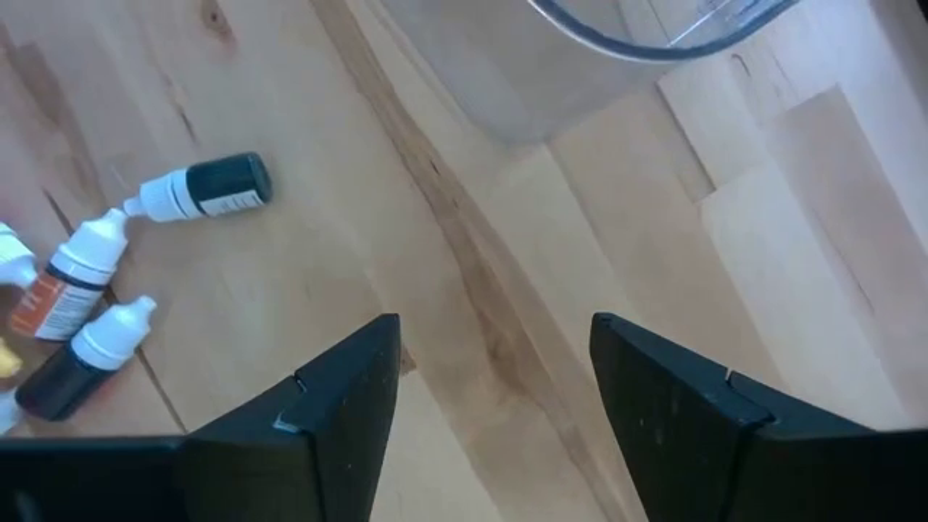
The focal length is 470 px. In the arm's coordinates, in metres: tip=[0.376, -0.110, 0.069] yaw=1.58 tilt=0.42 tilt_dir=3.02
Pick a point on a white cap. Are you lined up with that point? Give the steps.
White cap: pixel (108, 340)
Going straight down, the gripper lands at: (477, 319)
Offset right in the image ≈ -0.129 m
Offset up in the image ≈ -0.006 m
Image right, in the arm's axes = (cos(yaw), sin(yaw)) = (cos(1.58), sin(1.58)) = (-0.009, 1.000)
Image up, in the arm's axes = (-sin(yaw), cos(yaw)) = (-1.000, -0.009)
Move = offset right · image right + offset up · image up = -0.129 · (-0.009, 1.000) + (-0.006) · (-1.000, -0.009) = (0.007, -0.129) m
Target = tip + move = (0.376, -0.110) + (0.007, -0.129) = (0.383, -0.239) m
Distance to move = √(0.007² + (-0.129)²) = 0.129 m
Lined up (within 0.02 m)? 0.129 ≥ 0.02, so no
